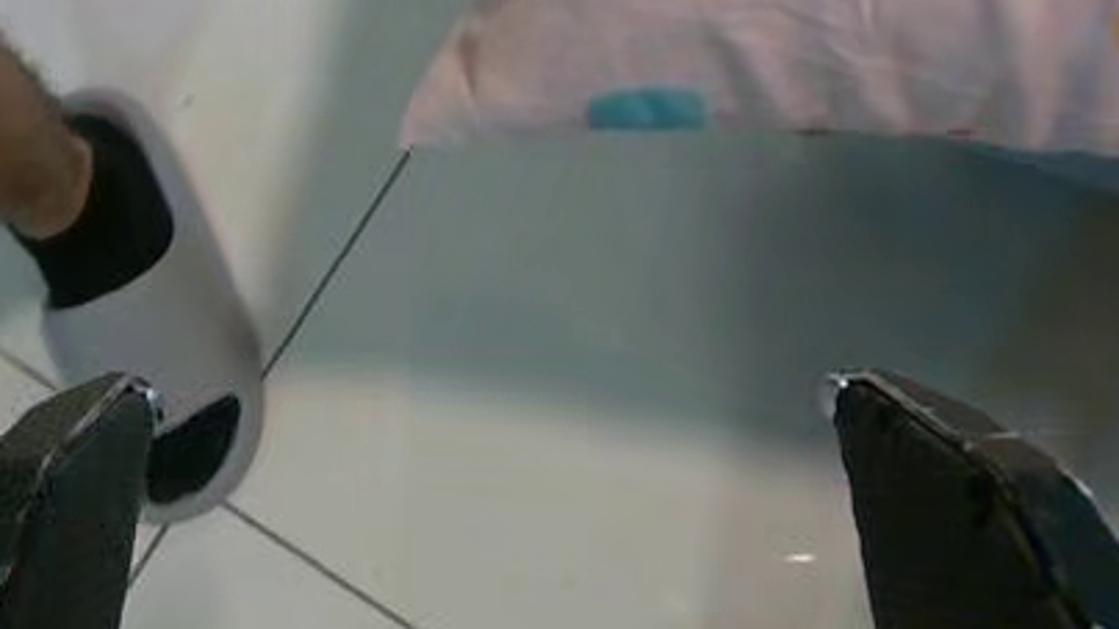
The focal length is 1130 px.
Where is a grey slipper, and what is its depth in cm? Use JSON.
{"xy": [209, 356], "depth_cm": 74.7}
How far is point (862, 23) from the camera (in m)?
0.287
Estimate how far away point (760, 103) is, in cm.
31.2
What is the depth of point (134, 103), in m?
0.836
